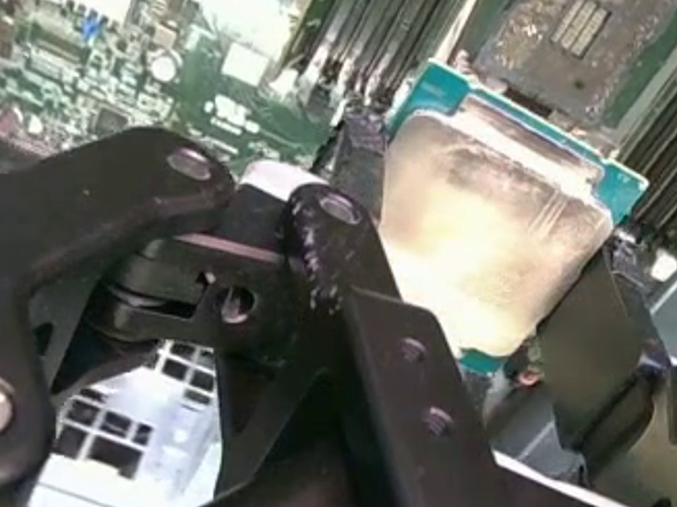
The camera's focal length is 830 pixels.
From the lens, the point at (357, 468) is about 7.6 cm away.
The distance between the lens and the point at (268, 1) is 28.2 cm.
The camera is separated from the point at (462, 3) by 27.2 cm.
Seen from the camera, the point at (400, 56) lies at a depth of 28.4 cm.
